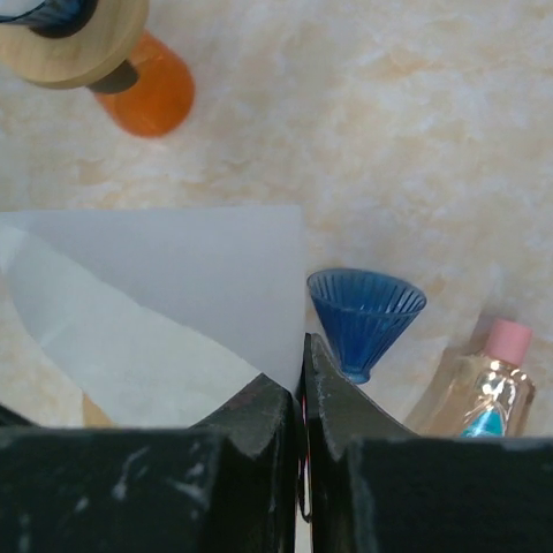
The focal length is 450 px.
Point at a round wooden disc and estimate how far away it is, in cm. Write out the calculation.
Location: (70, 62)
Endpoints: (4, 62), (142, 32)
Apparent span = sqrt((142 - 4)**2 + (62 - 32)**2) = 141 px
Real span ~ 9.8 cm
Distance = focal length * real span / apparent span = 450 * 9.8 / 141 = 31.3 cm
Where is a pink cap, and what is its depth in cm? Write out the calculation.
Location: (508, 340)
Endpoints: (501, 361), (515, 323)
Apparent span = sqrt((515 - 501)**2 + (361 - 323)**2) = 40 px
Real span ~ 3.1 cm
Distance = focal length * real span / apparent span = 450 * 3.1 / 40 = 34.9 cm
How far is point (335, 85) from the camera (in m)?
0.424
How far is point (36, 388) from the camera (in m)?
0.433
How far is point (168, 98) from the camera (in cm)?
41.2
